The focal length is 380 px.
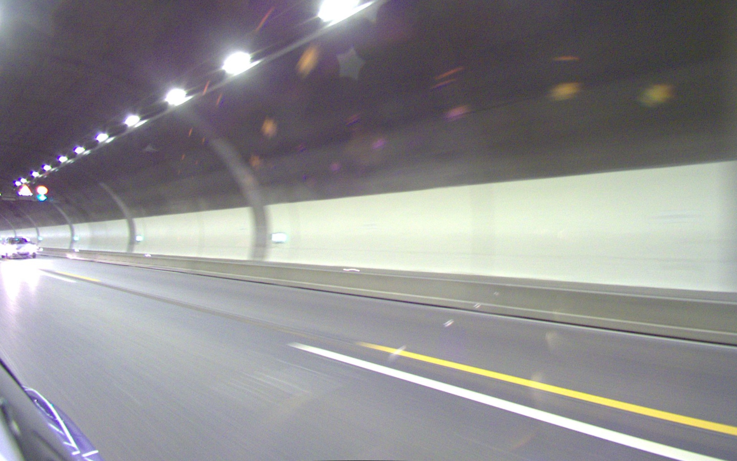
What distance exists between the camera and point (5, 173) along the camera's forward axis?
126ft

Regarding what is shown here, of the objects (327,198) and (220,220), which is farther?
(220,220)

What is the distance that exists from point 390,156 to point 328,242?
541 cm

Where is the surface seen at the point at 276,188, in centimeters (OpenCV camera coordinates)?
(-435, -200, 1925)

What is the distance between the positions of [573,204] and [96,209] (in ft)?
137

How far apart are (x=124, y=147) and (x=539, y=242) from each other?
2412cm

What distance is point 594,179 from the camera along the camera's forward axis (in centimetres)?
1051

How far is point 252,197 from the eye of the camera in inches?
824

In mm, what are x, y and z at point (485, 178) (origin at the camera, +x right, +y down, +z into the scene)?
(3977, -1587, 12414)

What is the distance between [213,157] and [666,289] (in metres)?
19.8

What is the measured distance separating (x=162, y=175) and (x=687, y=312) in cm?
2695

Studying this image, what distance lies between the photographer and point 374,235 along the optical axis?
15.9m

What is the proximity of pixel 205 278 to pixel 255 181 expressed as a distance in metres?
7.17

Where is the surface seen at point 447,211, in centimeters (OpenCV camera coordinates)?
(301, -61, 1362)

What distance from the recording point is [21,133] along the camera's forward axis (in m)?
24.7

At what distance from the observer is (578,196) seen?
35.6 ft

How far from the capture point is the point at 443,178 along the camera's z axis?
13332mm

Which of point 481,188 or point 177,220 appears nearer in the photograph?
point 481,188

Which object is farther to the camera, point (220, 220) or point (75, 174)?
point (75, 174)

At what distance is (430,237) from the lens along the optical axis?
46.4ft

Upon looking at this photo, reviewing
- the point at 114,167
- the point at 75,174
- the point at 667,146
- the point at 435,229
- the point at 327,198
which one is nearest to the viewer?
the point at 667,146

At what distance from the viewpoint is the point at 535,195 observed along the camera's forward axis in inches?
457

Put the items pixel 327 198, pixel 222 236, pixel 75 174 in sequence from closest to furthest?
pixel 327 198 < pixel 222 236 < pixel 75 174
